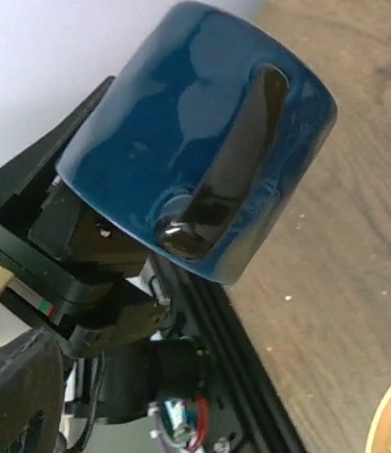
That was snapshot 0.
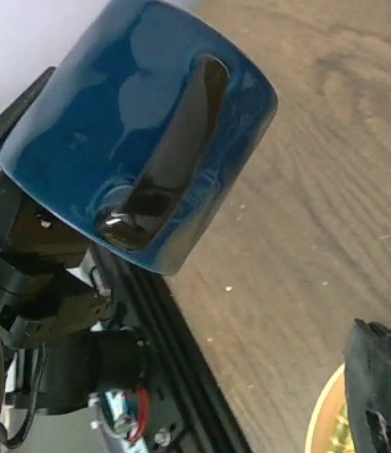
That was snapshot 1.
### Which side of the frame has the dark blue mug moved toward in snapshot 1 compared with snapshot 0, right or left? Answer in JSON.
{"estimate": "left"}

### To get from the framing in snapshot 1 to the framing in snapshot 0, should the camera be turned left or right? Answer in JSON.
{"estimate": "left"}

